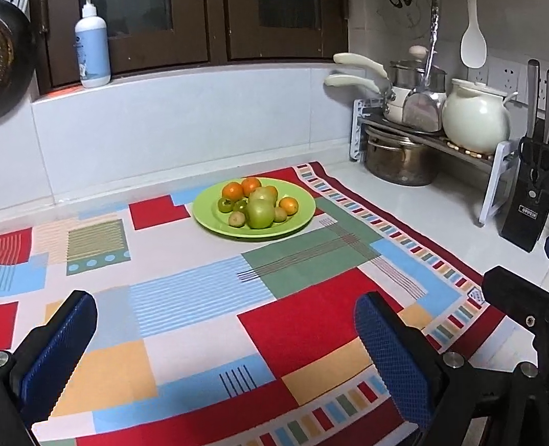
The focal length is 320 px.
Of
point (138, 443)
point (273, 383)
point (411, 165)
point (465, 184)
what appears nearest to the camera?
point (138, 443)

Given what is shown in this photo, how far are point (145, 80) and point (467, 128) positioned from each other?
24.02 inches

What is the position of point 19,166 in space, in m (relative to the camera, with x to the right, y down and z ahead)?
(-0.467, -0.099, 0.431)

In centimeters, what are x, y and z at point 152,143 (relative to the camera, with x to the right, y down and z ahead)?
(-23.2, -15.2, 55.7)

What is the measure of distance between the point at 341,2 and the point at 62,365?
0.910 meters

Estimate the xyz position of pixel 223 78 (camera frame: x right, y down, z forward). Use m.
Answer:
(-0.095, -0.285, 0.569)

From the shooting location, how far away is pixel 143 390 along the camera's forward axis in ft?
0.855

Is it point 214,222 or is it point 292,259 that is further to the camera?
point 214,222

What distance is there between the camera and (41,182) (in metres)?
0.469

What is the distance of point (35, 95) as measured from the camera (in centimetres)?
41.5

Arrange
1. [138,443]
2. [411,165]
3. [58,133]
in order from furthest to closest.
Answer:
[411,165] → [58,133] → [138,443]

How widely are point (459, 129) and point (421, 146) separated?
125mm

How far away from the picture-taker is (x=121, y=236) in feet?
1.619

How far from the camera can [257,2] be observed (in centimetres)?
58.2

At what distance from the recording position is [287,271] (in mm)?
437

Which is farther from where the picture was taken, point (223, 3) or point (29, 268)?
point (223, 3)

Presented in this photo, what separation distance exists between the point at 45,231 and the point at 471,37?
96.1 cm

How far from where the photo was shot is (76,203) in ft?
1.685

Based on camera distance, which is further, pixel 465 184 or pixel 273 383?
pixel 465 184

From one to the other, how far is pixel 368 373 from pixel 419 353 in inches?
10.03

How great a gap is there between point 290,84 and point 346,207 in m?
0.298

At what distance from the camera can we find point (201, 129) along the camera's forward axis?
0.596 m

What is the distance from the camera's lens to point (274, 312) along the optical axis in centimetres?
36.8
